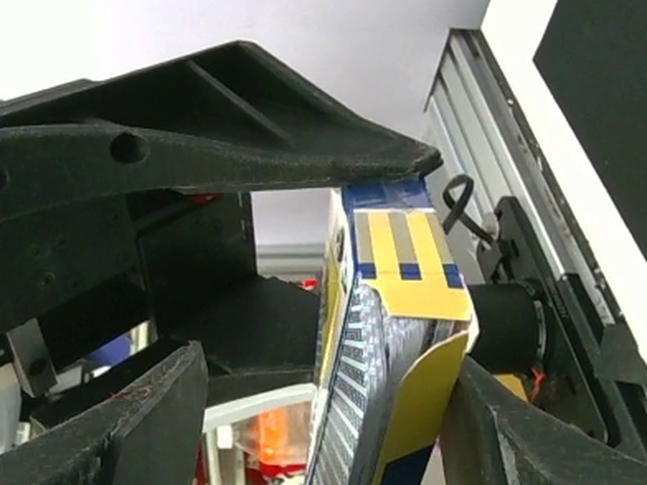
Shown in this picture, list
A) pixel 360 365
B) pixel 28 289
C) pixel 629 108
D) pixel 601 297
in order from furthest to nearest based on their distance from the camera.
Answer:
pixel 601 297
pixel 629 108
pixel 28 289
pixel 360 365

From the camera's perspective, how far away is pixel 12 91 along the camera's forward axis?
57.9 centimetres

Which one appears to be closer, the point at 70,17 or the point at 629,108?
the point at 629,108

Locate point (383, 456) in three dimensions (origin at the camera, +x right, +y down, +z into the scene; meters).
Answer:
(0.012, 0.042, 0.125)

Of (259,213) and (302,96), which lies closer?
(302,96)

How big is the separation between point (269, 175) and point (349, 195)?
22 millimetres

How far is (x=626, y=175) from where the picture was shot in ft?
1.161

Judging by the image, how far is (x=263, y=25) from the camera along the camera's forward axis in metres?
0.570

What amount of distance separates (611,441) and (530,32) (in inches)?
11.04

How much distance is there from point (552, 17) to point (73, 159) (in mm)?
366

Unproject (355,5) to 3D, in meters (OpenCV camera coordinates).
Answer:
(0.028, -0.204, 0.566)

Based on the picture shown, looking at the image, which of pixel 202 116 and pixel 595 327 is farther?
pixel 595 327

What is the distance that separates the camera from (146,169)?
16.9 cm

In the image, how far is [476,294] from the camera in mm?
424

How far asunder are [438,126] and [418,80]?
0.165 ft

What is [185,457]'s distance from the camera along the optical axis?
12.7 centimetres

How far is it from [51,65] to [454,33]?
35.5 cm

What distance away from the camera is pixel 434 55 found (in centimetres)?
61.7

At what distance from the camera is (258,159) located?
171mm

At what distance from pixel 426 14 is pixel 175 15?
217 millimetres

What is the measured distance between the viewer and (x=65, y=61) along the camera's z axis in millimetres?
567

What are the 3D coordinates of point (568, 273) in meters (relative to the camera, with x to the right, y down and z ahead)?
(0.160, 0.020, 0.417)

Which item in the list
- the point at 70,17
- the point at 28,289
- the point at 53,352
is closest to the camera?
the point at 28,289
